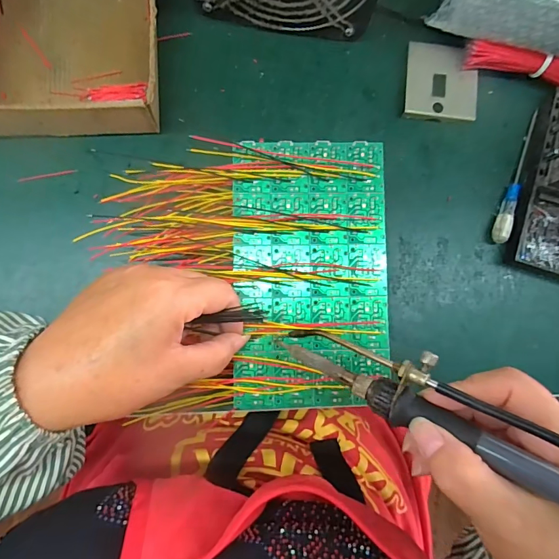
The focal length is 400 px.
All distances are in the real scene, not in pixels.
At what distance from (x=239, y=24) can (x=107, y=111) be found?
0.145 m

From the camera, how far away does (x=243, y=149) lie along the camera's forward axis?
266 mm

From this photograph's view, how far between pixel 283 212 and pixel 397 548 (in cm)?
20.1

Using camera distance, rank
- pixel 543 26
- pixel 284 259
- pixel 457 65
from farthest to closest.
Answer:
pixel 457 65
pixel 543 26
pixel 284 259

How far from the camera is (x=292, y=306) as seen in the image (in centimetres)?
26.0

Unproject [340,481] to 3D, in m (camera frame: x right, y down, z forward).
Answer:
(0.045, 0.151, 0.294)

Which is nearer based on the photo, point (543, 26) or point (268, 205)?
point (268, 205)

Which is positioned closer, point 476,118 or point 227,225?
point 227,225

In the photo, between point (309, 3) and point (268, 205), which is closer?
point (268, 205)

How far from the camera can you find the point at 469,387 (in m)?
0.188

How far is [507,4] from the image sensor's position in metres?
0.296

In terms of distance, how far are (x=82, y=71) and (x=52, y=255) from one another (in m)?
0.158

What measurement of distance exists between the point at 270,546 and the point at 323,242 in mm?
176

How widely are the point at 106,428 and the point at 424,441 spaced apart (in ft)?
1.105

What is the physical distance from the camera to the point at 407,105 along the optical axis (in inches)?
13.45

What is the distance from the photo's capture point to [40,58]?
0.332m

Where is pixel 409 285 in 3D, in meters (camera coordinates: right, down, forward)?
(0.111, 0.005, 0.338)

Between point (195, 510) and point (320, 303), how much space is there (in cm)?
13.8

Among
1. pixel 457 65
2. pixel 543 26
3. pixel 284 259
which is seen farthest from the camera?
pixel 457 65

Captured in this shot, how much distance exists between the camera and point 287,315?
0.259 metres

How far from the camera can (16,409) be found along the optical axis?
0.173 meters

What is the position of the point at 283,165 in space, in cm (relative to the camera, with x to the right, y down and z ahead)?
(0.3, -7.7, 26.6)

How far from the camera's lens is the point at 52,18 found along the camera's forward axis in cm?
33.8
